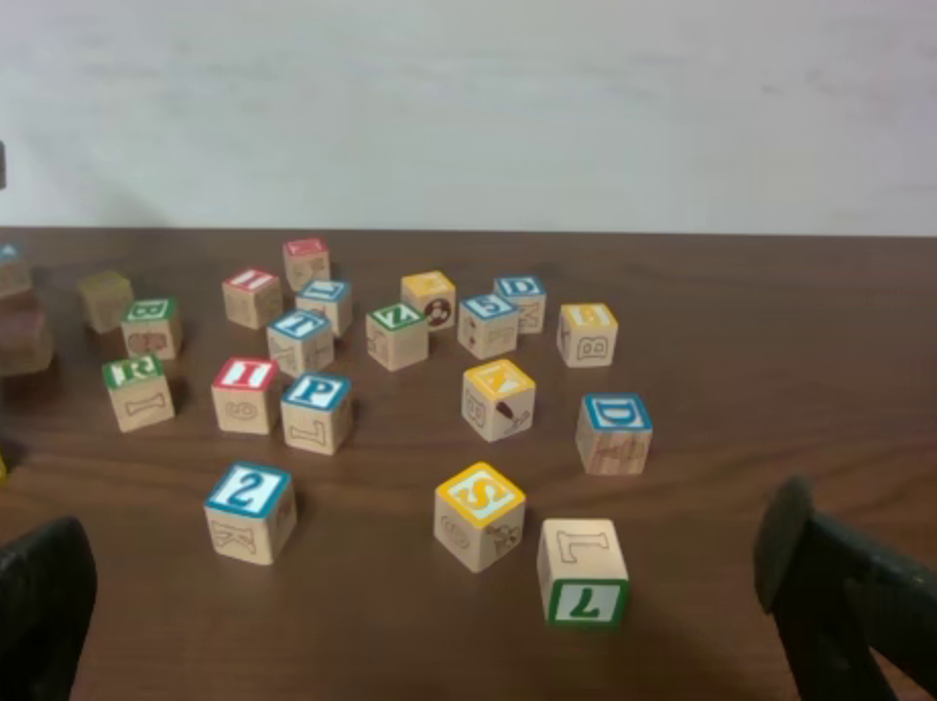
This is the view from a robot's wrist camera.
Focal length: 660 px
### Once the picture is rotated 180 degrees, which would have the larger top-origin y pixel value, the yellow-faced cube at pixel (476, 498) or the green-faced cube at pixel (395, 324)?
the green-faced cube

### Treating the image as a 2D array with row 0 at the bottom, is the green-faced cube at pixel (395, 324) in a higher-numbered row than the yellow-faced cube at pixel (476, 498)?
yes

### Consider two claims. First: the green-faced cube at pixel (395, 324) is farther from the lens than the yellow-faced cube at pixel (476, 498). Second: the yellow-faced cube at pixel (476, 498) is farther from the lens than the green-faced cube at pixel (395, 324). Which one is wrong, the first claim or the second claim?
the second claim

